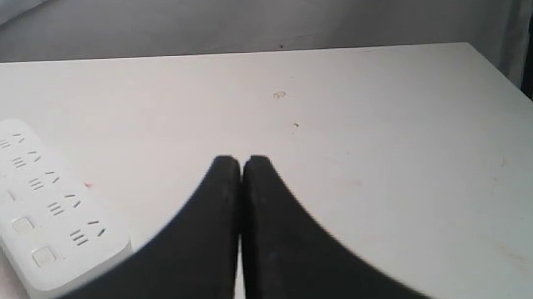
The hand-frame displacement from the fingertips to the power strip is 0.12 m left, 0.15 m down and 0.19 m forward.
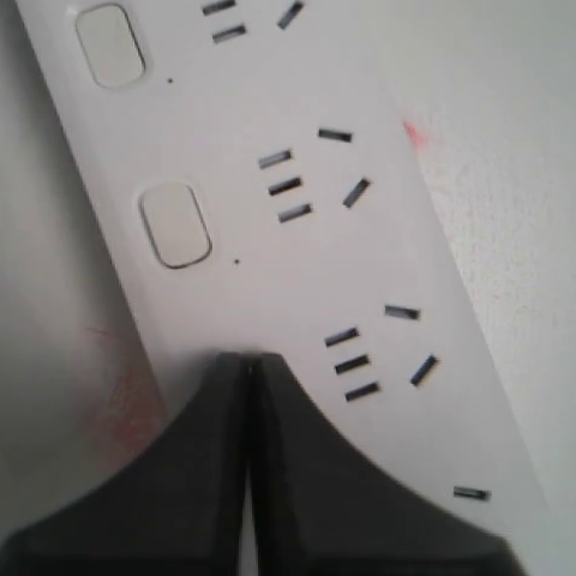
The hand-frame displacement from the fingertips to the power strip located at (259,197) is 0.00 m right, 0.04 m up and 0.03 m forward.
